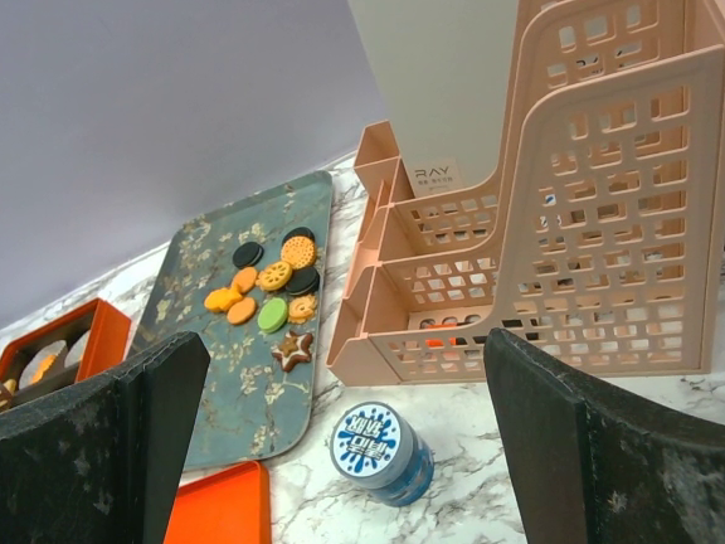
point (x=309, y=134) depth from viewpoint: 0.76 m
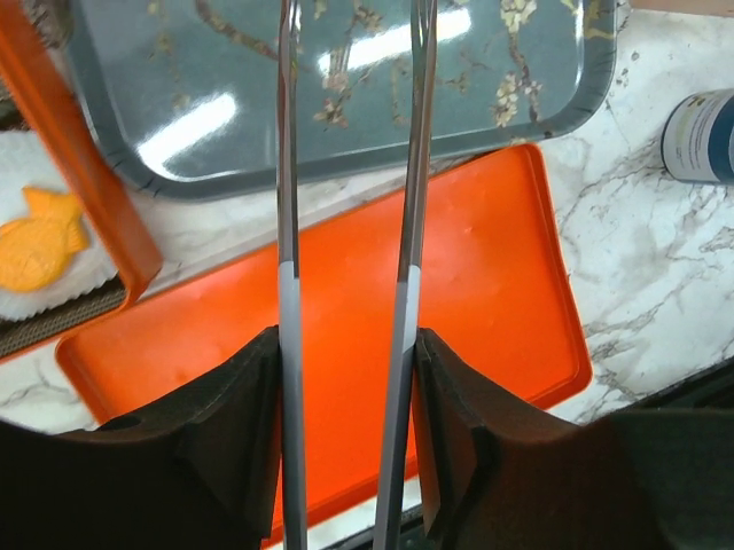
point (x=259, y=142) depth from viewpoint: 0.26 m
